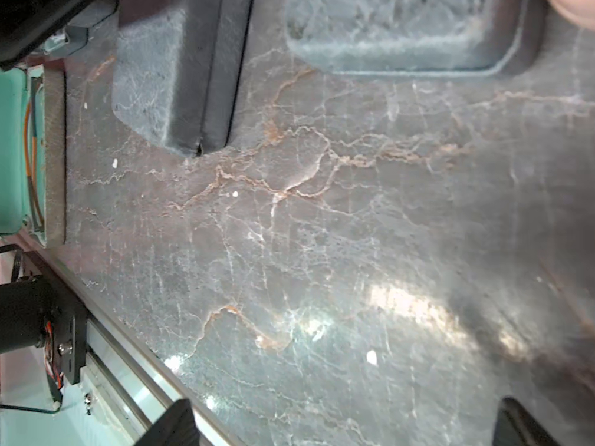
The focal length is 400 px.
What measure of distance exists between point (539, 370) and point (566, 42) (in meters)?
0.081

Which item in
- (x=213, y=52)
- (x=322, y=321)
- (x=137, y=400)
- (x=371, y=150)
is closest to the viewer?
(x=371, y=150)

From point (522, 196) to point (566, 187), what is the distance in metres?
0.011

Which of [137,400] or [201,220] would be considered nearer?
[201,220]

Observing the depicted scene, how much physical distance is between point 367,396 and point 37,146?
16.22 inches

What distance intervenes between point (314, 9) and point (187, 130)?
4.03 inches

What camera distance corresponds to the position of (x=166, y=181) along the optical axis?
25.8cm

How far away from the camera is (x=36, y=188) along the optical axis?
0.427 metres

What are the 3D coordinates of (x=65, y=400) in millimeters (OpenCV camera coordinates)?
(-228, 165, 437)

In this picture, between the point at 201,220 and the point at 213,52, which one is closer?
the point at 213,52

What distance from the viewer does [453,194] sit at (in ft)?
0.388

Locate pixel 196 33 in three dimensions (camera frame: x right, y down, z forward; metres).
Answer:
(-0.044, -0.079, 0.179)

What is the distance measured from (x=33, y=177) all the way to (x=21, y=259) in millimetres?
139

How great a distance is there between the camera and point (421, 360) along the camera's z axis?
5.17 inches

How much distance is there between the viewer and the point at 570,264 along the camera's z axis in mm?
96

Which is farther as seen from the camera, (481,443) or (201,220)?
(201,220)

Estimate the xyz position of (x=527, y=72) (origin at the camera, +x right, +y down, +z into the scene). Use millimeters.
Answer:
(63, -38, 100)

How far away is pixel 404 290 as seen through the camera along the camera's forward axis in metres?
0.134

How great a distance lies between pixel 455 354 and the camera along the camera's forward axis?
122 mm

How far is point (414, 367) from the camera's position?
0.134 meters

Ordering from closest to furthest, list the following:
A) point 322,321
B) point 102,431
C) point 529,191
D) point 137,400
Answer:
point 529,191, point 322,321, point 137,400, point 102,431

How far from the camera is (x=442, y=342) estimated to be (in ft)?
0.411

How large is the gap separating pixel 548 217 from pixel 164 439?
10.3 cm
